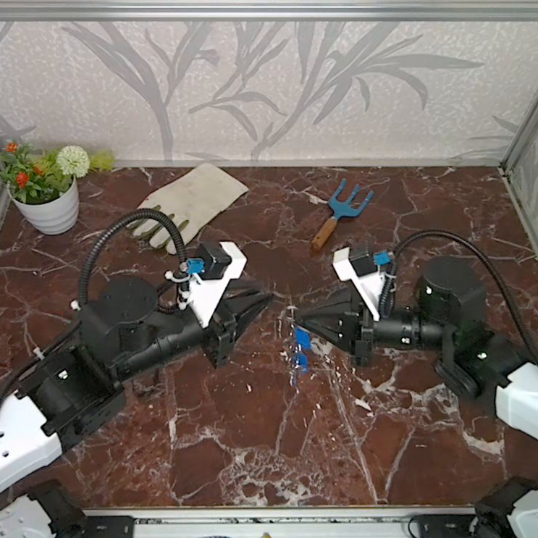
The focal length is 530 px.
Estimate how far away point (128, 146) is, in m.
1.25
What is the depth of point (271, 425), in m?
0.87
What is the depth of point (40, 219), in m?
1.06
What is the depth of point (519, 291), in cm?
103.0
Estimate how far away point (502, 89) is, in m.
1.14
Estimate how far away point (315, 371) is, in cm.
92.5
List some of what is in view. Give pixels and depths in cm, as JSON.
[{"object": "white flower pot", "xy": [56, 216], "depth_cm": 105.9}, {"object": "artificial green plant with flowers", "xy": [40, 174], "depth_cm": 99.7}]
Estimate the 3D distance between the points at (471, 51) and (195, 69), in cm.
56.0
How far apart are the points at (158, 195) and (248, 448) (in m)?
0.55
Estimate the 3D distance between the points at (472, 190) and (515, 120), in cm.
18.5
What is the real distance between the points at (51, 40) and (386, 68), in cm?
67.5
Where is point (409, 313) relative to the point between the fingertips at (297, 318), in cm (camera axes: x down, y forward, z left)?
-1.6, -5.3, -13.3
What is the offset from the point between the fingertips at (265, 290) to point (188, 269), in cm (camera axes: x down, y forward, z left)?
-3.9, -12.0, 8.4
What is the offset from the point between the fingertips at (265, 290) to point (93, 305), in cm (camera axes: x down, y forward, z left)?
-0.9, -15.3, 17.2
